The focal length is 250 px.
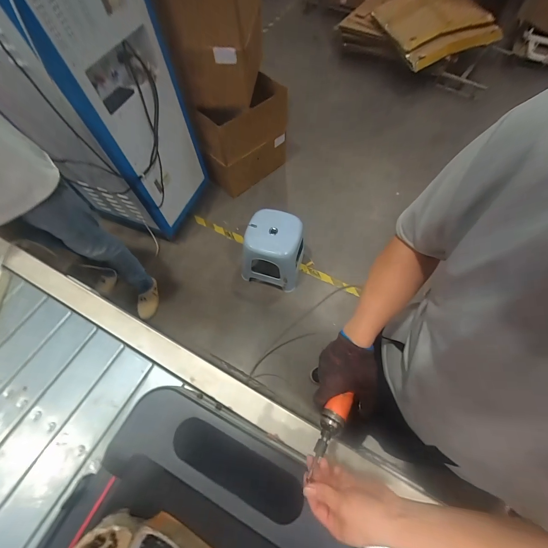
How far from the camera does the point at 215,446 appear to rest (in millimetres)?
499

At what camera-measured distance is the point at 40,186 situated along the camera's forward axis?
2.752ft

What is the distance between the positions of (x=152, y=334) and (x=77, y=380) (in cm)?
22.1

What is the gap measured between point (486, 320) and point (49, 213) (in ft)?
4.129

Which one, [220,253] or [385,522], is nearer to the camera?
[385,522]

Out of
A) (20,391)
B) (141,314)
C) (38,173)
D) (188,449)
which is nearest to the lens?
(188,449)

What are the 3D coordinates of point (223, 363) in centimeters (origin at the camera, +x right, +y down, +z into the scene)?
(-28.1, 49.9, 142.3)

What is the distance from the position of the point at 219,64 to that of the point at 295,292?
1.235 metres

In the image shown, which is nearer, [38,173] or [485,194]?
[485,194]

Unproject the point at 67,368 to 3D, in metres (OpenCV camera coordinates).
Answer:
(-0.562, 0.257, 0.693)

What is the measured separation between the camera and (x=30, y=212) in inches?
34.72

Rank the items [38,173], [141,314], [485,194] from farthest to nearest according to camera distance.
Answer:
[141,314] → [38,173] → [485,194]

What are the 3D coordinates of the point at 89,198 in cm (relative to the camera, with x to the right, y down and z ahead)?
(-115.4, -46.9, 158.7)

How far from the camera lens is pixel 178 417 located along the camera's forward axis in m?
0.518

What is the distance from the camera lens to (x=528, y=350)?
0.222 meters

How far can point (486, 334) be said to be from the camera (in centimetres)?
26.0

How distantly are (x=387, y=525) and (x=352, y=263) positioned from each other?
1.559m

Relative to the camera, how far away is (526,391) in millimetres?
228

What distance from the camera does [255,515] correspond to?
455mm

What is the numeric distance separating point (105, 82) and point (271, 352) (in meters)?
1.432

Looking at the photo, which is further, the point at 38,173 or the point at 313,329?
the point at 313,329

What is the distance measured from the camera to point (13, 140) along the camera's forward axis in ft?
2.408

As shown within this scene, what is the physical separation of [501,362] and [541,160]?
18.1 centimetres
